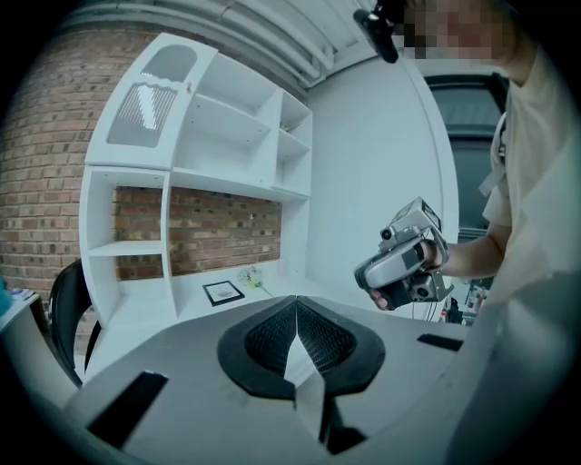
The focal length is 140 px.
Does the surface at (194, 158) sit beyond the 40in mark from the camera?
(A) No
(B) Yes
(A)
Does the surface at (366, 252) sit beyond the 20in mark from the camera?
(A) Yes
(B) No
(A)
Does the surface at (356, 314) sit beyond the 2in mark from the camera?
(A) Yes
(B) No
(A)
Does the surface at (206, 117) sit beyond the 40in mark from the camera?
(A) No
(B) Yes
(A)
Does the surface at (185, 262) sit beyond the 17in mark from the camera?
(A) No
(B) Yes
(B)
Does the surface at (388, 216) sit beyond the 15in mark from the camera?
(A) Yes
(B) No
(A)
